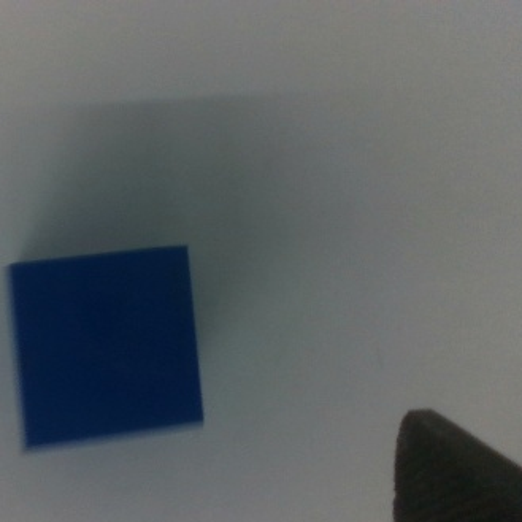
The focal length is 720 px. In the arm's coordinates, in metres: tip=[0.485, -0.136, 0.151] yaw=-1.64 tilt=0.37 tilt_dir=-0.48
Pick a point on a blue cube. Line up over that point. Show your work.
Blue cube: pixel (100, 307)
Going straight down, the gripper lands at: (125, 376)
Error right in the picture ≈ -0.006 m
Error up in the picture ≈ 0.020 m
Picture right, in the arm's axes = (cos(yaw), sin(yaw)) = (cos(-1.64), sin(-1.64)) = (-0.069, -0.998)
Picture up, in the arm's axes = (-sin(yaw), cos(yaw)) = (0.998, -0.069)
Move = error right × picture right + error up × picture up = -0.006 × (-0.069, -0.998) + 0.020 × (0.998, -0.069) = (0.020, 0.005) m
Target = tip + move = (0.485, -0.136) + (0.020, 0.005) = (0.505, -0.131) m
Length of the move = √(0.020² + 0.005²) = 0.021 m
Lined up to begin with (within 0.02 m)? 0.021 ≥ 0.02, so no
